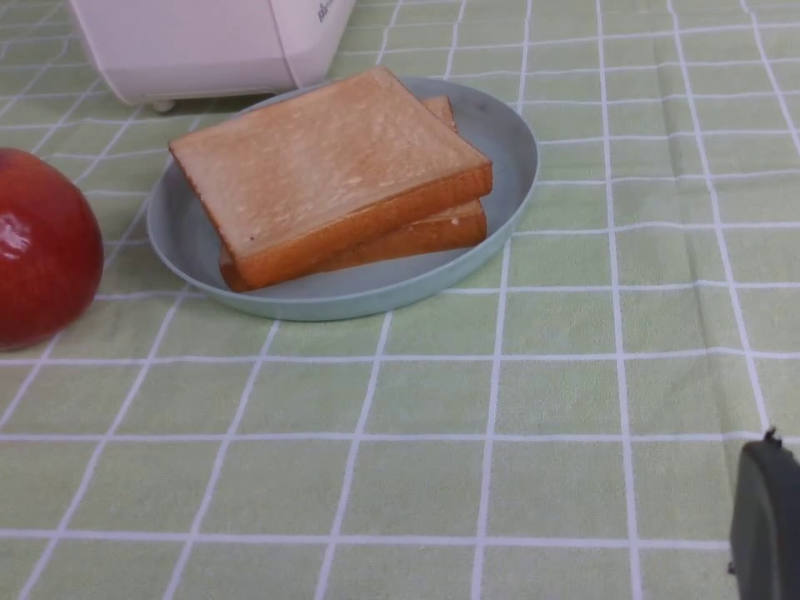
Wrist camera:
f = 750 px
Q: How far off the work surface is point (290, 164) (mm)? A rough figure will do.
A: 35
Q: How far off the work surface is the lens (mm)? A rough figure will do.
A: 218
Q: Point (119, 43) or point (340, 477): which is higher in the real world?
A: point (119, 43)
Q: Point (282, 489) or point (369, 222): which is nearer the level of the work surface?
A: point (282, 489)
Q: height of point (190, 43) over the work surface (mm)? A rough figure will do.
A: 53
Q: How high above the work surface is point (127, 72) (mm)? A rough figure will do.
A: 39
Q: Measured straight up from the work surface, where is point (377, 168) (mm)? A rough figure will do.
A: 35
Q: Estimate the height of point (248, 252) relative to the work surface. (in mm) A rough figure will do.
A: 35
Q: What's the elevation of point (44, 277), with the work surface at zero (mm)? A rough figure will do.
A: 39
